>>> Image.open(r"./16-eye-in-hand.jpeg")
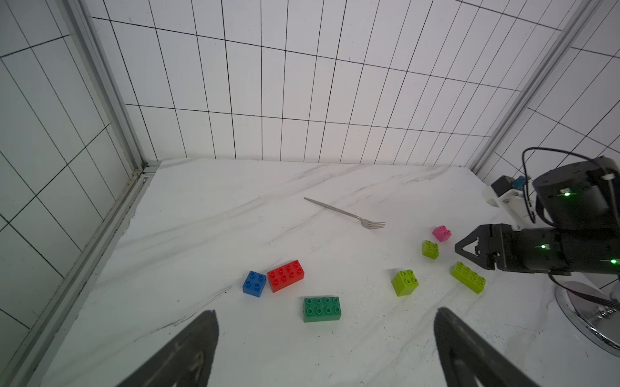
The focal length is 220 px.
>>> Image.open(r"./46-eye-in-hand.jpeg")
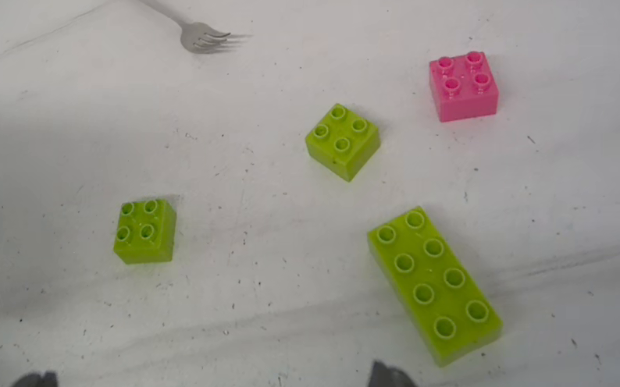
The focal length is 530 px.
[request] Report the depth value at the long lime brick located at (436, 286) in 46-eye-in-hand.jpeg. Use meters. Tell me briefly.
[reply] Roughly 0.279m from the viewpoint.
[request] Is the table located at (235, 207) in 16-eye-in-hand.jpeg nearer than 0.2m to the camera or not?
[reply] no
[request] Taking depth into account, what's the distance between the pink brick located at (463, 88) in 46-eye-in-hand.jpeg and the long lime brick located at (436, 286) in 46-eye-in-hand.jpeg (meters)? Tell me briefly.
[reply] approx 0.116m
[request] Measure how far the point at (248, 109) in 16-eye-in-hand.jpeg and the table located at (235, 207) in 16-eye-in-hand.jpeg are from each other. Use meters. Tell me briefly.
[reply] Just about 0.268m.
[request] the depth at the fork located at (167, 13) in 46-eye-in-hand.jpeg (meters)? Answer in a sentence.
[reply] The depth is 0.438m.
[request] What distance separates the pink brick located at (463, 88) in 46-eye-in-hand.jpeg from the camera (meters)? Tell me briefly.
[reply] 0.329m.
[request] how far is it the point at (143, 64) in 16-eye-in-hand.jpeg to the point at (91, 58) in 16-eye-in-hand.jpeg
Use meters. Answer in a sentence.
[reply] I get 0.084m.
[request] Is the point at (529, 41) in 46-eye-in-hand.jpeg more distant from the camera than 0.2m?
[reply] yes
